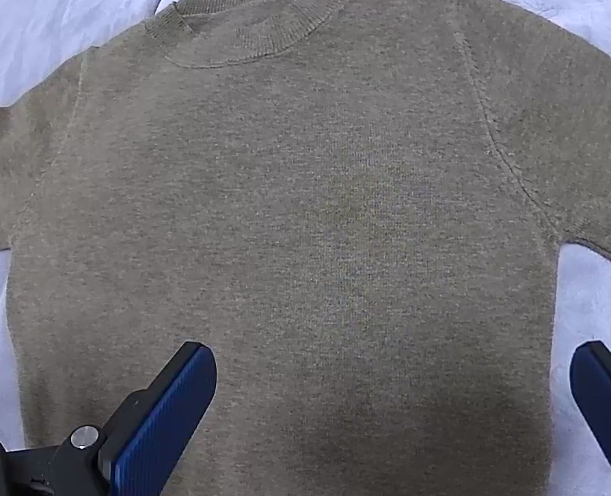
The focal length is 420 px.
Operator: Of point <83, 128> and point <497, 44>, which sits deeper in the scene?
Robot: point <83, 128>
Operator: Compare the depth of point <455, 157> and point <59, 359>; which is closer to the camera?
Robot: point <455, 157>
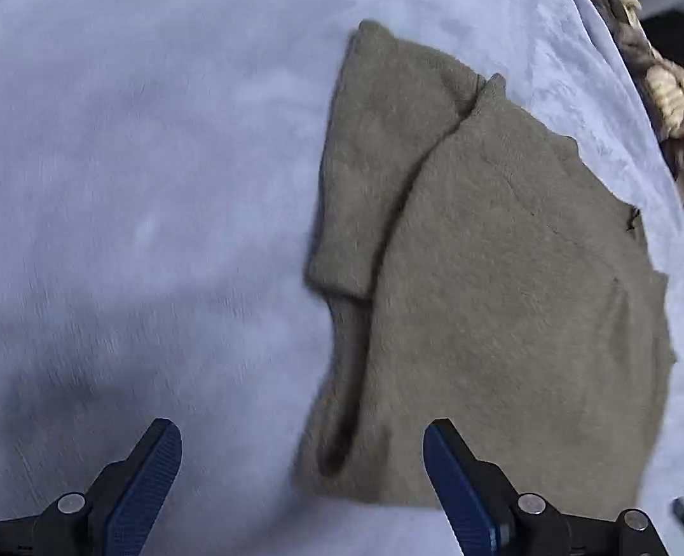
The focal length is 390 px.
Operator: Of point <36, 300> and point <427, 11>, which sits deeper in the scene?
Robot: point <427, 11>
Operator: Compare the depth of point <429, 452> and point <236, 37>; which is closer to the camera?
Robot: point <429, 452>
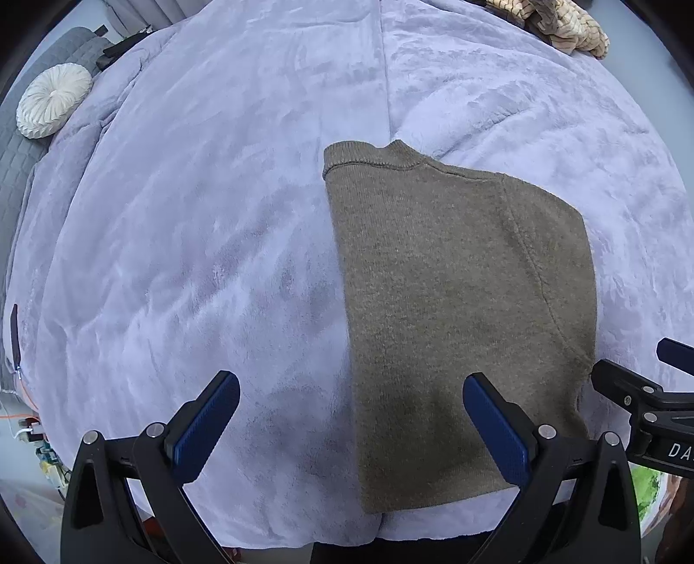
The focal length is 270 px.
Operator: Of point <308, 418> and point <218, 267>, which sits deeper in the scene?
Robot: point <218, 267>
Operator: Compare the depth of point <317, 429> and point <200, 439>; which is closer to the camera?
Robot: point <200, 439>
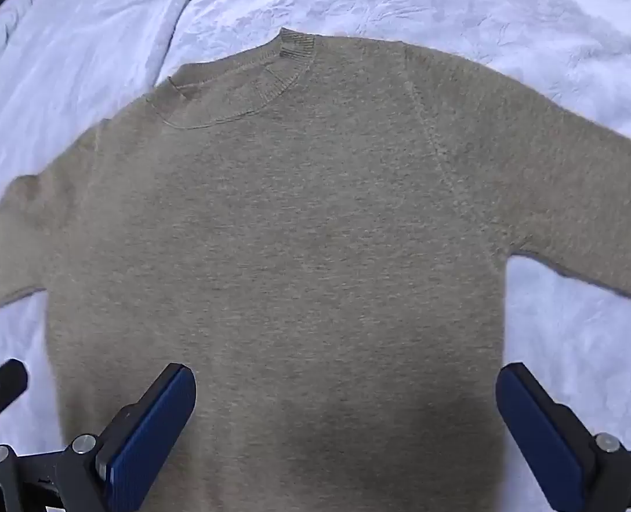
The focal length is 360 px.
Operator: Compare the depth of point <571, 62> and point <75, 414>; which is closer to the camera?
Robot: point <571, 62>
